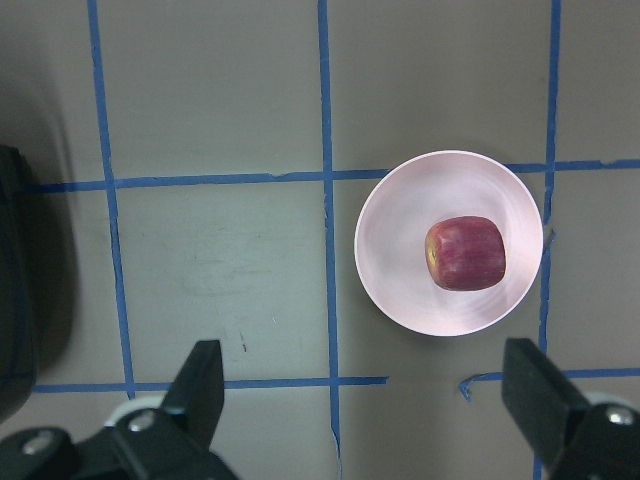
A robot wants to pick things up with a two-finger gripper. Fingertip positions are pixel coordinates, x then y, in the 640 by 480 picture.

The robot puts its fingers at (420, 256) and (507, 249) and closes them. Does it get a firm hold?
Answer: Yes

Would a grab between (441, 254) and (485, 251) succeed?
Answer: No

